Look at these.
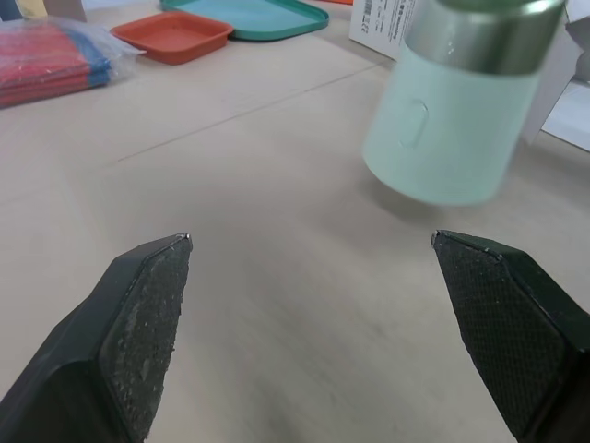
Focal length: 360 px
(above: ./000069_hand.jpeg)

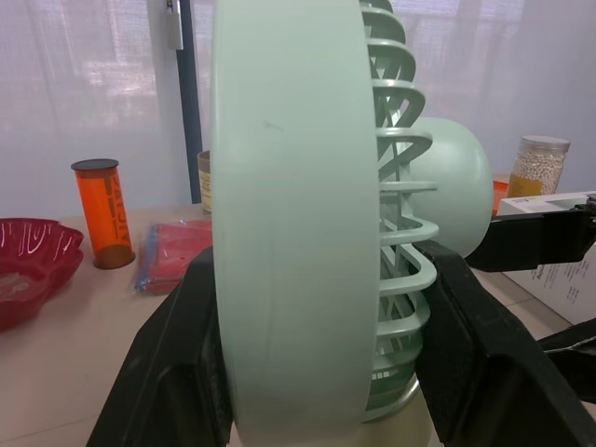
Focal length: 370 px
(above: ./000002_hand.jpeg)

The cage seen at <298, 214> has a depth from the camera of 5.7 cm.
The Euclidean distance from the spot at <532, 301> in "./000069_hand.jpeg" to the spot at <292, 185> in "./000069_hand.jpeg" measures 21.0 cm.
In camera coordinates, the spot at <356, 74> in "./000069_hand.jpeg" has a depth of 42.4 cm.
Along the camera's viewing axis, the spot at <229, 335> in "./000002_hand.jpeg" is 5.8 cm out.
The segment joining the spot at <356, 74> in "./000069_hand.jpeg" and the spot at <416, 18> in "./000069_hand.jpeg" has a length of 25.6 cm.
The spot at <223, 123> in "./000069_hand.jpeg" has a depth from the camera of 32.9 cm.
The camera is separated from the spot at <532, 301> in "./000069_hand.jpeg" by 6.5 cm.
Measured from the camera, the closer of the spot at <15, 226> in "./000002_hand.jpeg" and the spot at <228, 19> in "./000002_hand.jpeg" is the spot at <228, 19> in "./000002_hand.jpeg".
